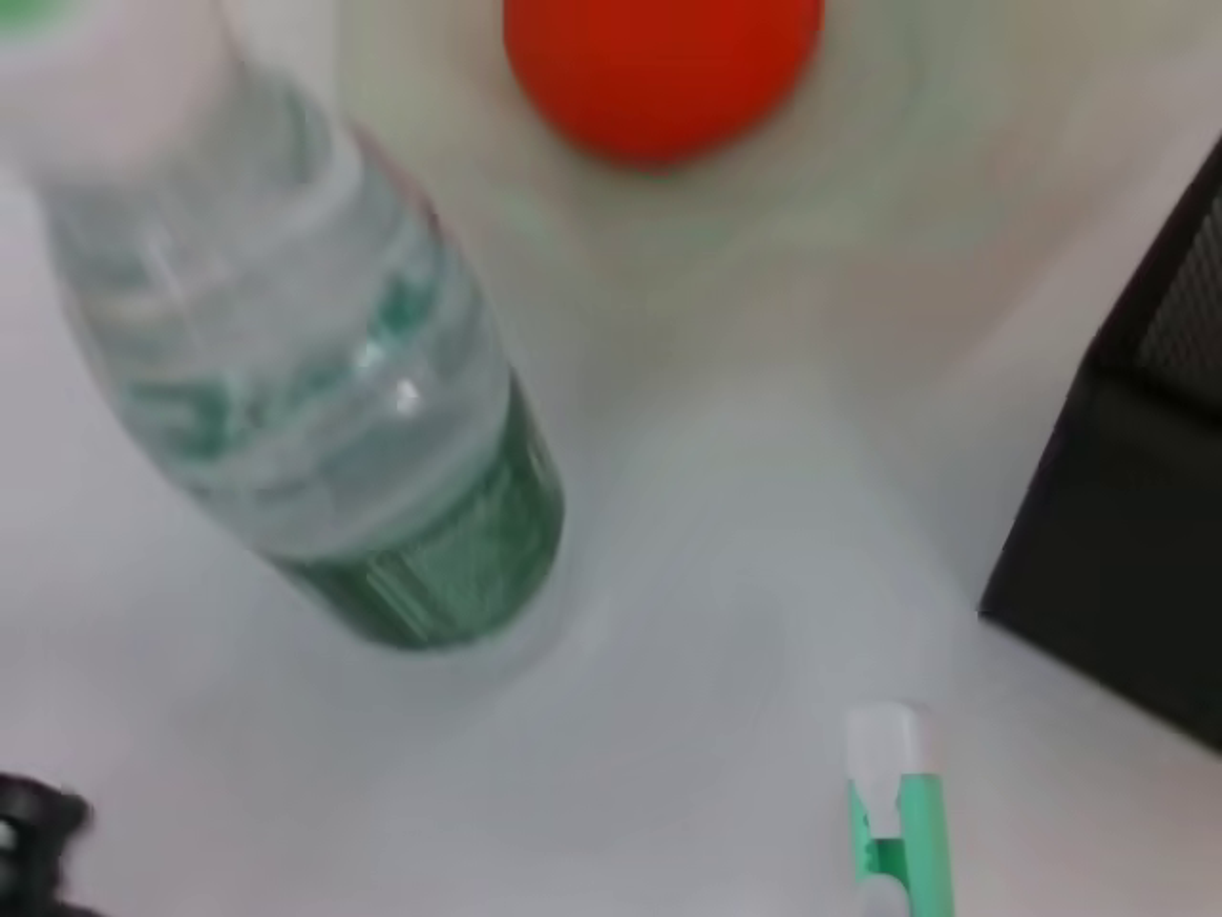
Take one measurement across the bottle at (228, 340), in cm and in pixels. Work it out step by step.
True size ≈ 5.6 cm
Edges: (115, 412), (433, 210)
Size in pixels = √((433 − 115)² + (412 − 210)²) = 377 px
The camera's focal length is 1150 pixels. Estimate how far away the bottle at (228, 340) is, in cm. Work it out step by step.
Distance = focal length × true size / size in pixels = 1150 × 5.6 / 377 = 17.1 cm
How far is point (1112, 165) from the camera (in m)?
0.31
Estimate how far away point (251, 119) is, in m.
0.14
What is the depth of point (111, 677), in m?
0.28
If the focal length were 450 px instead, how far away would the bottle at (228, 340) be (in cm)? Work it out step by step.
Distance = focal length × true size / size in pixels = 450 × 5.6 / 377 = 6.7 cm
